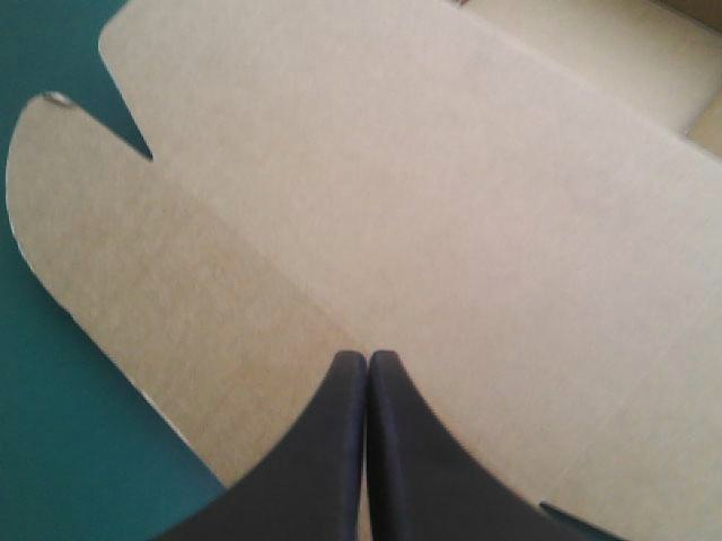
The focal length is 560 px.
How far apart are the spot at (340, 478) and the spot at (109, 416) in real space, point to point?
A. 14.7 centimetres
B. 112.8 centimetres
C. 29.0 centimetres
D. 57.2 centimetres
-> C.
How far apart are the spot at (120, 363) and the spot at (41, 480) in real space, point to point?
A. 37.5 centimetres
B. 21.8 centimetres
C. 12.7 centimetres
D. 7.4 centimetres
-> D.
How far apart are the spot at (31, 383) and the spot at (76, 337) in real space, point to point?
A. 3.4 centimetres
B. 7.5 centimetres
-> A.
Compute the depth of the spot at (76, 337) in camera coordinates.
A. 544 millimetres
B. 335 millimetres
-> B.
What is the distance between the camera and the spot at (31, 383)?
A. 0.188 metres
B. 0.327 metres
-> B.
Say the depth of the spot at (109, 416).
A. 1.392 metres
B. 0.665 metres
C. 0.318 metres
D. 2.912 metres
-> C.
